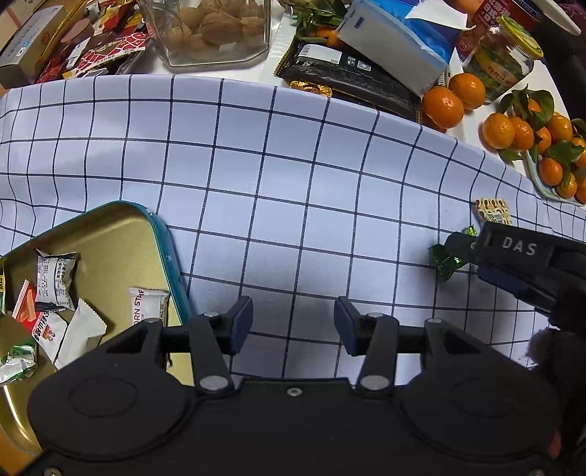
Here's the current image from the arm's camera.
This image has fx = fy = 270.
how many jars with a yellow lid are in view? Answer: one
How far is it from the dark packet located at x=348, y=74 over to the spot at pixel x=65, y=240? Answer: It comes to 30.7 centimetres.
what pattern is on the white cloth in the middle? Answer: dark grid lines
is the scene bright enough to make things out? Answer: Yes, it's well lit and the tabletop items are easy to see.
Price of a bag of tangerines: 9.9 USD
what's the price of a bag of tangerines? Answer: 9.9 USD
